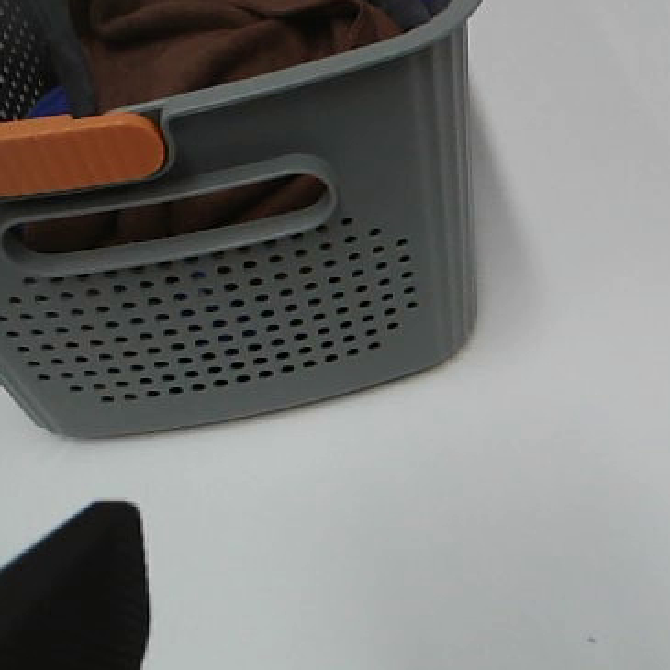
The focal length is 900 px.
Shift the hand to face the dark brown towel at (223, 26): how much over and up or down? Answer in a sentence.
The horizontal and vertical correction to target the dark brown towel at (223, 26) is 9.8 centimetres to the left and 5.0 centimetres up.

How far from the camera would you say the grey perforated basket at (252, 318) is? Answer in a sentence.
In camera coordinates, the grey perforated basket at (252, 318) has a depth of 38.8 centimetres.

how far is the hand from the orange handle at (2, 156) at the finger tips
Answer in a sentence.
The orange handle at (2, 156) is located 23.7 centimetres from the end effector's fingertips.

